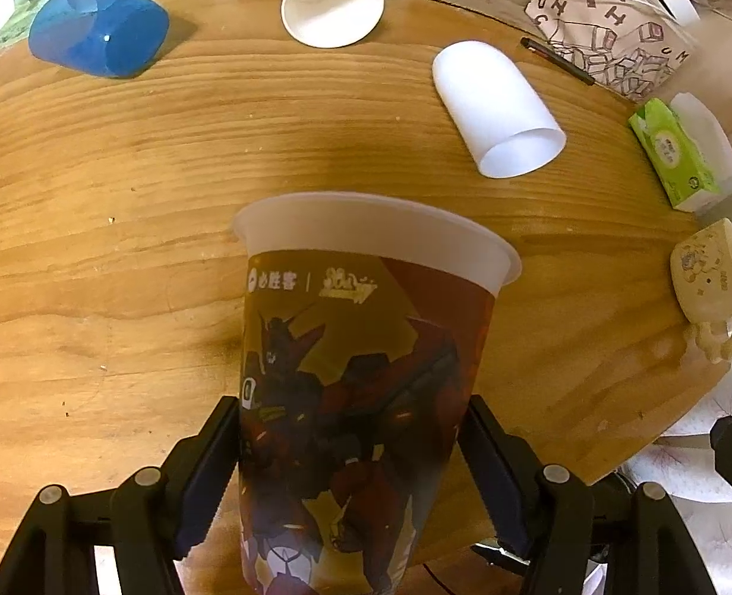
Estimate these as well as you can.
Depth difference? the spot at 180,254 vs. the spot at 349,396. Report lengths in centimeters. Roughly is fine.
8 centimeters.

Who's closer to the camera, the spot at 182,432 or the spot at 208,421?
The spot at 208,421.

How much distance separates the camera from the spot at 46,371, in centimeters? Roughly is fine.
12 centimeters.

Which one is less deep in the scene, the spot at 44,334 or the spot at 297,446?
The spot at 297,446.

